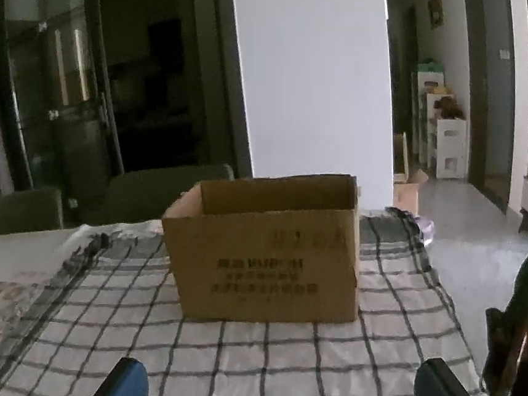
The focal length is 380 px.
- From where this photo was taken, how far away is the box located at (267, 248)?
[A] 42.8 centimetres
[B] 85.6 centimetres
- A
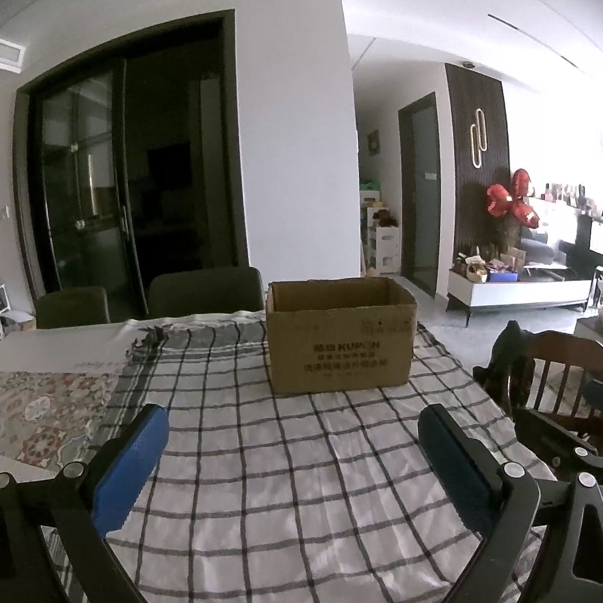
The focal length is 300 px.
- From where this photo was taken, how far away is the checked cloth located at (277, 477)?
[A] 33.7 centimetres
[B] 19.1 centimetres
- A
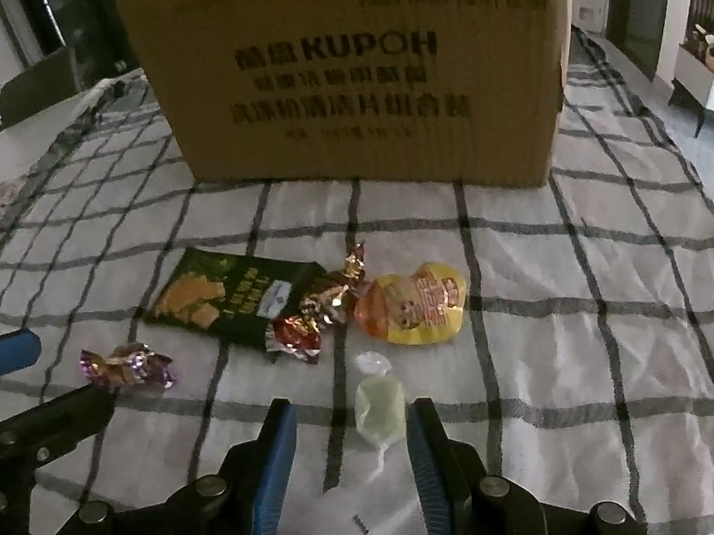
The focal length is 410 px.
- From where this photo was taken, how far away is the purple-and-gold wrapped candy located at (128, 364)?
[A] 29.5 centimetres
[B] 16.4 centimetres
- B
